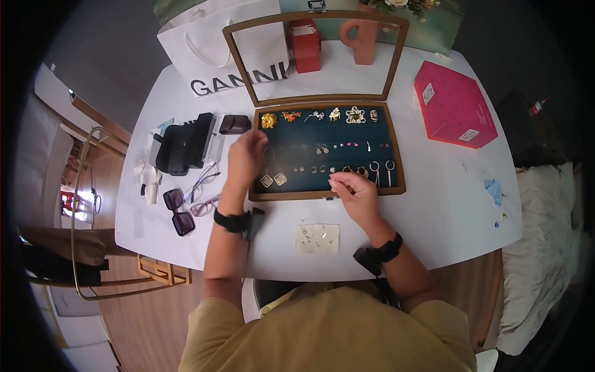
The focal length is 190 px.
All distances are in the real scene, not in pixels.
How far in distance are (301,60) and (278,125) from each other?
24.1cm

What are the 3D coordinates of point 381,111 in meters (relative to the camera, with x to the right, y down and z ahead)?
(0.199, -0.204, 0.445)

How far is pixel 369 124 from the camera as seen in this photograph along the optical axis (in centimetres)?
44.4

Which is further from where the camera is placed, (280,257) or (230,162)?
(280,257)

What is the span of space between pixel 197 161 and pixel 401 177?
1.698 ft

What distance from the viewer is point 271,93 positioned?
49.2 centimetres

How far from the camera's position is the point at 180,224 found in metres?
0.437

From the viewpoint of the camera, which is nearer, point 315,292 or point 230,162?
point 230,162

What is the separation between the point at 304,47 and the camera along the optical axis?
18.08 inches

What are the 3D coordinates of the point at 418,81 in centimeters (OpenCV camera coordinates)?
(35.0, -33.2, 44.6)

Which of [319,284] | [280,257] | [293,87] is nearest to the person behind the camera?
[280,257]

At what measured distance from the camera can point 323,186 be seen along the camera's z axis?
414 millimetres

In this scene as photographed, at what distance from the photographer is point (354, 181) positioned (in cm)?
33.5

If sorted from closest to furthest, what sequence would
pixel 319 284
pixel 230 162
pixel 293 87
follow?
pixel 230 162 → pixel 319 284 → pixel 293 87

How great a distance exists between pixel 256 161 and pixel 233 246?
17.3 centimetres

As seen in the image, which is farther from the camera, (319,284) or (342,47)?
(342,47)

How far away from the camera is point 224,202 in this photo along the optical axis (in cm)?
32.8

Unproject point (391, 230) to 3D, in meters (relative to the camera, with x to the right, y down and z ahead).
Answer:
(0.162, 0.080, 0.331)

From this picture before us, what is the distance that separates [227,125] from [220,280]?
37.0 cm

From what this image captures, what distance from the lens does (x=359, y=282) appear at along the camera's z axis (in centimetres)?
45.1

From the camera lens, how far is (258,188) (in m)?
0.425

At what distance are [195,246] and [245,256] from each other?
0.522ft

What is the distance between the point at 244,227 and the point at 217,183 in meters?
0.170
